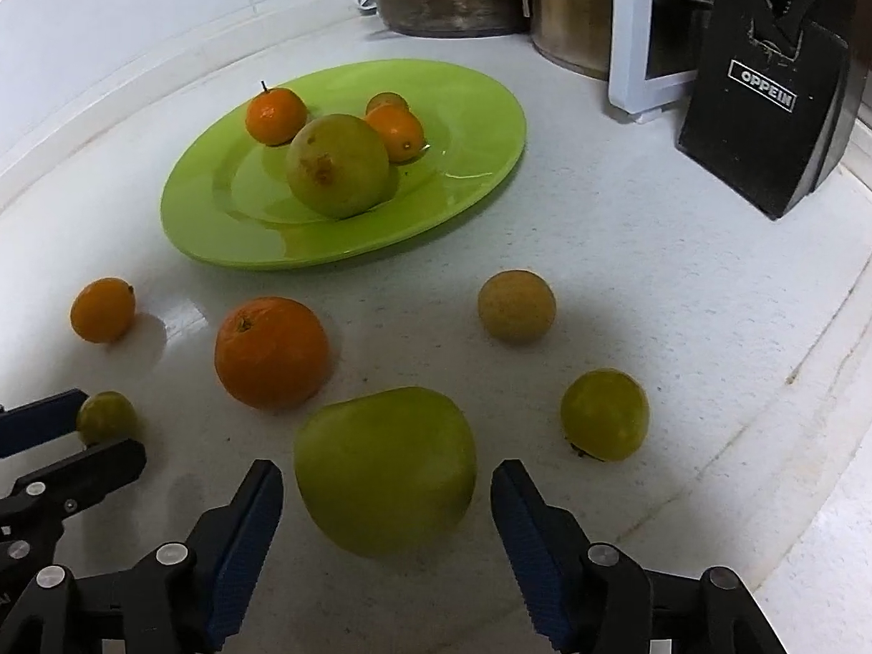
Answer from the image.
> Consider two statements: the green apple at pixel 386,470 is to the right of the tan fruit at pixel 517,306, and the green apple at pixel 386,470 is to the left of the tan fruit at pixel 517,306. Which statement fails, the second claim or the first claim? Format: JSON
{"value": "the first claim"}
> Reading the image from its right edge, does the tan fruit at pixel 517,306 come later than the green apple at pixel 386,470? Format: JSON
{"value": "no"}
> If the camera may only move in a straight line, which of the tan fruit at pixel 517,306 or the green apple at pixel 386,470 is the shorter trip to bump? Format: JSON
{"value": "the green apple"}
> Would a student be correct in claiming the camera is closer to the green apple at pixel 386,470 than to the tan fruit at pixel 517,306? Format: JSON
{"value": "yes"}
